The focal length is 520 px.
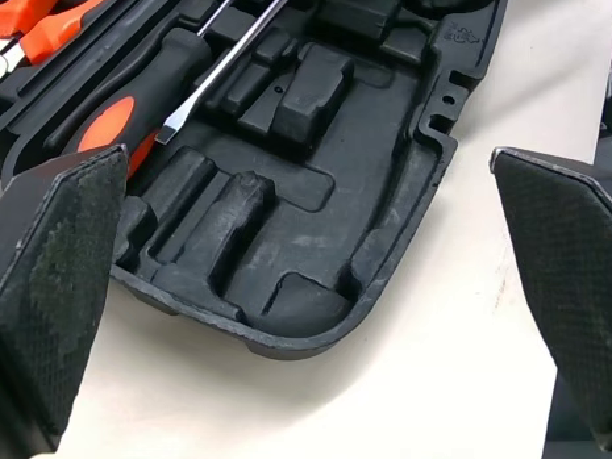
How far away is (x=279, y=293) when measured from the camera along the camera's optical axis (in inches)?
7.31

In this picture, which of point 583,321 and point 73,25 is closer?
point 583,321

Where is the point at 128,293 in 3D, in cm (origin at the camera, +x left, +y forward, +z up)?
(6.7, 19.5, -2.4)

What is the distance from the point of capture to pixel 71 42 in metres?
0.201

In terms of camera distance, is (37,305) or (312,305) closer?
(37,305)

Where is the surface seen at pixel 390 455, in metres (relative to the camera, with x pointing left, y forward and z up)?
(-0.027, 0.171, -0.072)

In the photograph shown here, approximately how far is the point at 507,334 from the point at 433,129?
0.267ft

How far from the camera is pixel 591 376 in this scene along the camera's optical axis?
0.073 metres

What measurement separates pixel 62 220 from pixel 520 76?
259 mm

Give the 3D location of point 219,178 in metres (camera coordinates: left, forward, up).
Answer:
(0.035, 0.208, 0.021)

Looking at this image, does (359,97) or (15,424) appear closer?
(15,424)

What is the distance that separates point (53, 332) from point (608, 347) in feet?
0.235

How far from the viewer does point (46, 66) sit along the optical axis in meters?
0.196

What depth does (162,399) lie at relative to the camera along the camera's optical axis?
17.6 cm

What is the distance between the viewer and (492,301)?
20.1cm

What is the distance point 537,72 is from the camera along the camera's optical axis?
0.890ft

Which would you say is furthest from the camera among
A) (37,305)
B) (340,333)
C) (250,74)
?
(250,74)

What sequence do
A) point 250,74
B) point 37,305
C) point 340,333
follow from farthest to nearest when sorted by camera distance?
point 250,74
point 340,333
point 37,305

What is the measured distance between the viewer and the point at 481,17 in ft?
0.804

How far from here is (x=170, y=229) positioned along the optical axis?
0.192m

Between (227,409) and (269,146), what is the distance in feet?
0.343

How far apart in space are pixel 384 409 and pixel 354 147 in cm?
10.4

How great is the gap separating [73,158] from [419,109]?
16.0 cm
